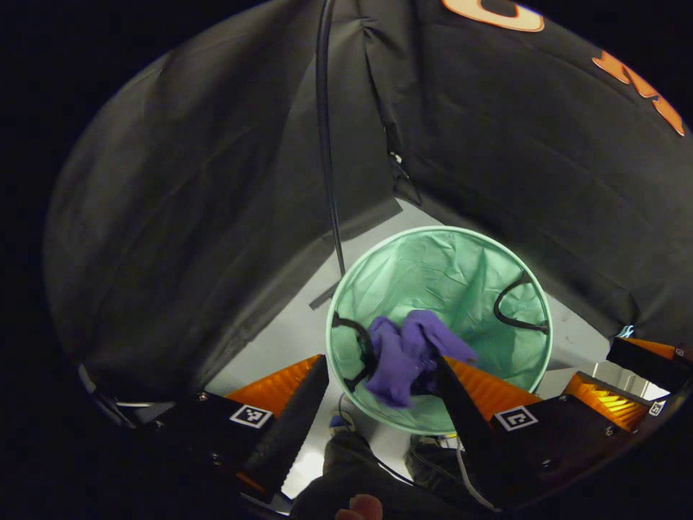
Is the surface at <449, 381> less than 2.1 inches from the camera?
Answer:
no
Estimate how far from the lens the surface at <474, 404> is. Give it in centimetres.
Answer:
About 7.7 centimetres from the camera.
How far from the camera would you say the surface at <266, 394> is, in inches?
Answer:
Looks like 3.8 inches.
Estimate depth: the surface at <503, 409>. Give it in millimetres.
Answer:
Roughly 65 millimetres from the viewpoint.
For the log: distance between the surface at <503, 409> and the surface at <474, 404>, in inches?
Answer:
The distance is about 0.6 inches.
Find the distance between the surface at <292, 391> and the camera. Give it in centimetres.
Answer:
10.2 centimetres.
